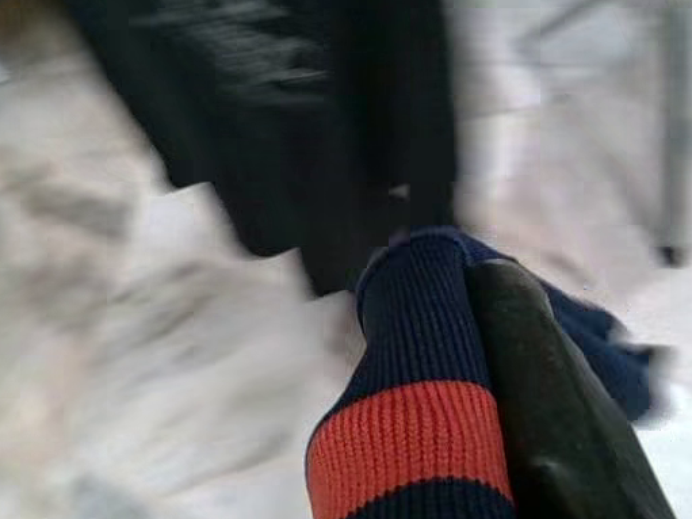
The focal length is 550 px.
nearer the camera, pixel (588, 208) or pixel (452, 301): pixel (452, 301)
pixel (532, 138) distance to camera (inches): 33
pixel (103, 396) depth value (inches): 31
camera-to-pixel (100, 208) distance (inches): 35
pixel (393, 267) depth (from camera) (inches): 3
